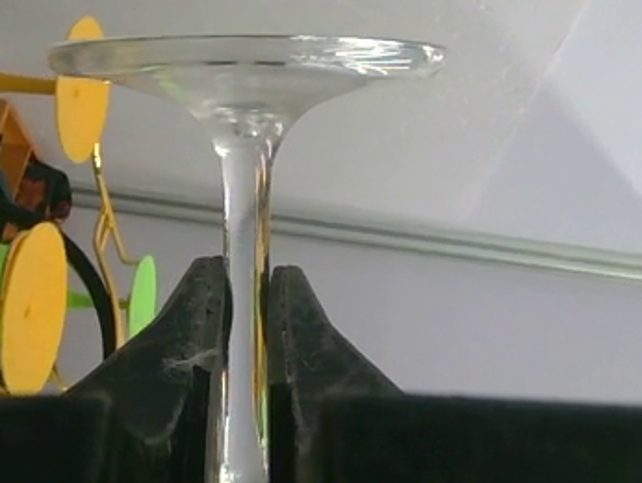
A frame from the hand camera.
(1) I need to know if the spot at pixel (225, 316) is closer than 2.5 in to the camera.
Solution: no
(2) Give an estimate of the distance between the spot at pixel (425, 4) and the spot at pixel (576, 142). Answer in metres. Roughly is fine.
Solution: ~0.26 m
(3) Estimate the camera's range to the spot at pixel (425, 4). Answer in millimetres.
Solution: ~606 mm
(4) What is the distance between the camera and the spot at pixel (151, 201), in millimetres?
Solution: ~977 mm
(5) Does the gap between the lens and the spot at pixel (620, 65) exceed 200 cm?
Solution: no
